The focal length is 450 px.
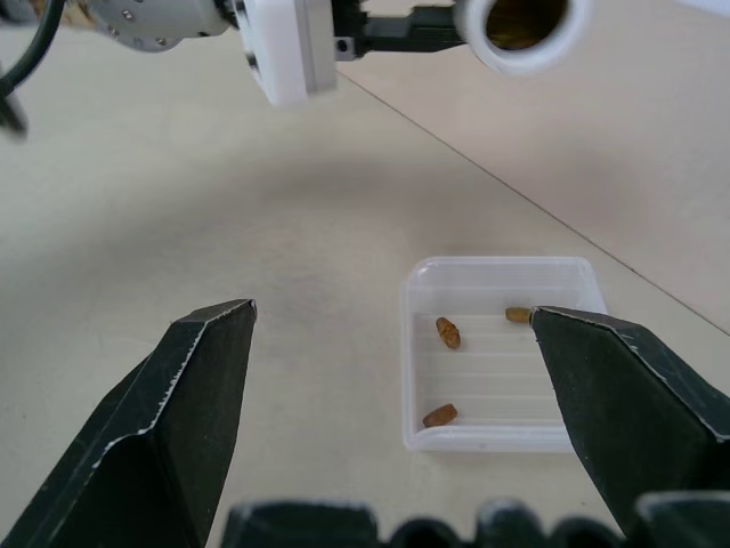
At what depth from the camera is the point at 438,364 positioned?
264 millimetres

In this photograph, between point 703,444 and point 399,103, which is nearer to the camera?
point 703,444

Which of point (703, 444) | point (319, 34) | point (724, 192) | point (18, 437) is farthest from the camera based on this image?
point (724, 192)

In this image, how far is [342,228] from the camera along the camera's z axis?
1.100ft

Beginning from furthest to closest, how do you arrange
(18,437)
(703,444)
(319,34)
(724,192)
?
1. (724,192)
2. (18,437)
3. (319,34)
4. (703,444)

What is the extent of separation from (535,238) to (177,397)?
31.0 cm

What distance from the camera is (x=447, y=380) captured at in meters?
0.257

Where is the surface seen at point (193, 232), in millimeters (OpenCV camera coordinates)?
(-126, -32, 335)

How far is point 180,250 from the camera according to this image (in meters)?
0.324

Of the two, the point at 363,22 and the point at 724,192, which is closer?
the point at 363,22

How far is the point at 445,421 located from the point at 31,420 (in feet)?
0.753

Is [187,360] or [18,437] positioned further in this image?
[18,437]

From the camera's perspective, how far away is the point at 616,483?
73 millimetres

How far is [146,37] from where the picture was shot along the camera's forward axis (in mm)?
222

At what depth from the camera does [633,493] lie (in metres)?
0.069

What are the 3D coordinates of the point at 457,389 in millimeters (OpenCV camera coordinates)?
(55, 65, 253)

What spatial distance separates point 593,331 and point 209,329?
6.6cm

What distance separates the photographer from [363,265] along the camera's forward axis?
12.37 inches

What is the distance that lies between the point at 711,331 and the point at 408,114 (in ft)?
0.977

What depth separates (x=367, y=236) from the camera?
1.083 feet

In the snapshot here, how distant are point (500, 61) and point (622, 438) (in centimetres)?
14.1

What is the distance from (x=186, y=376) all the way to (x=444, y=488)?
7.50 inches

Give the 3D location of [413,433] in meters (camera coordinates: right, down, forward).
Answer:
(0.028, 0.084, 0.237)
